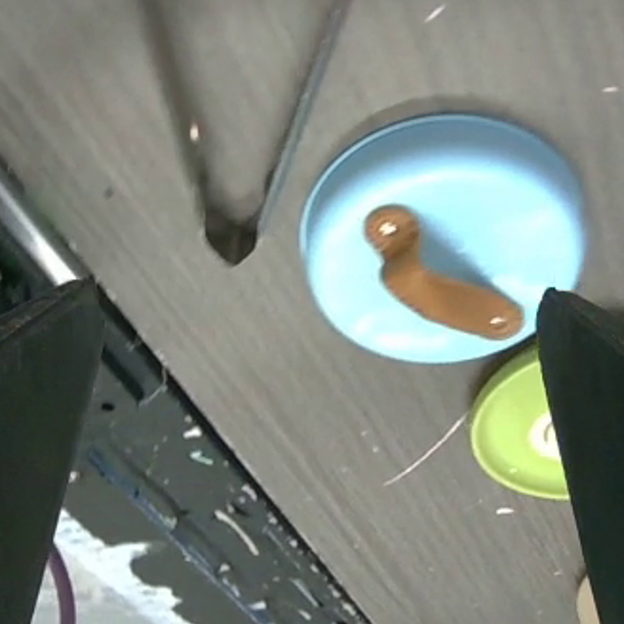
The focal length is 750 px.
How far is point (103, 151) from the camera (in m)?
0.278
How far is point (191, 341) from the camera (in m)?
0.337
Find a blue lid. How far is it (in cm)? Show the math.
Pixel: (489, 189)
Edges: (301, 238), (583, 238)
Size in pixels = 583 - 301 = 282 px
Physical size ≈ 10.4 cm
Distance from the camera = focal length * physical size / size in pixels = 750 * 10.4 / 282 = 27.7 cm
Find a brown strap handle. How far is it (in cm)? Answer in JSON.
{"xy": [465, 307], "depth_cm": 27.7}
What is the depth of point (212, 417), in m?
0.369
